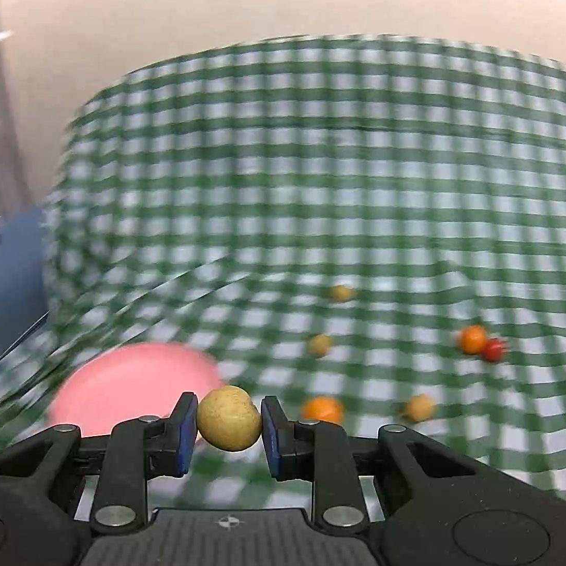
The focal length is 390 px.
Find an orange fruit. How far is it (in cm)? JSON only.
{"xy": [325, 408], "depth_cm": 36.1}
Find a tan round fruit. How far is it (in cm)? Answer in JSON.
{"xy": [227, 413], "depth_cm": 12.4}
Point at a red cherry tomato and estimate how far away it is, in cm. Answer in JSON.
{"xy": [494, 350], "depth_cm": 40.4}
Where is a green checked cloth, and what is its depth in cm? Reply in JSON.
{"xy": [462, 184], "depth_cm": 58.2}
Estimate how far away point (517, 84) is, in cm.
51.0
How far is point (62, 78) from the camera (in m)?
0.901
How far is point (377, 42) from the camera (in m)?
0.581
